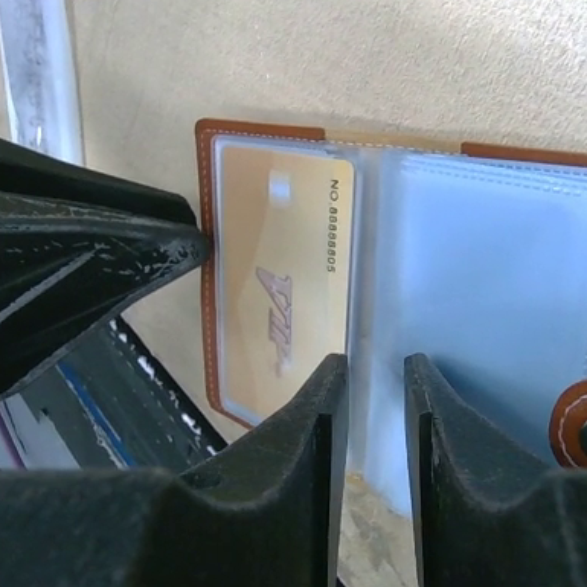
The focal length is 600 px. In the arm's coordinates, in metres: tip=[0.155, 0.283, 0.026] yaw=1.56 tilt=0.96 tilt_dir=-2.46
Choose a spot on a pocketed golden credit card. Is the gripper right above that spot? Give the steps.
Pocketed golden credit card: pixel (284, 203)
Going straight down, the gripper lands at: (399, 358)
Offset right in the image ≈ -0.039 m
Offset up in the image ≈ 0.039 m
Image right, in the arm's axes = (cos(yaw), sin(yaw)) = (cos(1.56), sin(1.56)) = (0.011, 1.000)
Image up, in the arm's axes = (-sin(yaw), cos(yaw)) = (-1.000, 0.011)
Move = offset right * image right + offset up * image up = -0.039 * (0.011, 1.000) + 0.039 * (-1.000, 0.011) = (-0.039, -0.039) m
Goal = tip + move = (0.155, 0.283) + (-0.039, -0.039) = (0.116, 0.244) m
Distance to move = sqrt((-0.039)^2 + (-0.039)^2) = 0.055 m
Lined up (within 0.02 m)? 0.055 >= 0.02, so no
